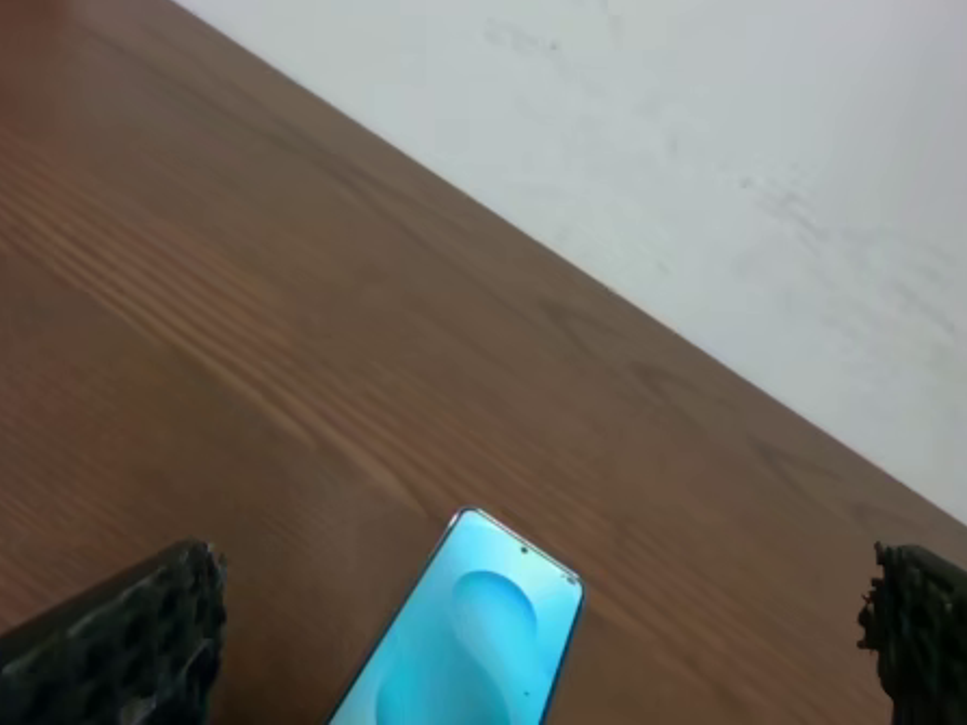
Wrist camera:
Would moving the gripper 8 cm in its pointing direction leave it still before the phone? (yes/no)
yes
Estimate how far the phone sits to the left or right of the gripper tips. Give it in cm. Roughly is fine. Answer in a sentence.
Laterally, the phone lies away from the gripper tips by 3 cm to the left.
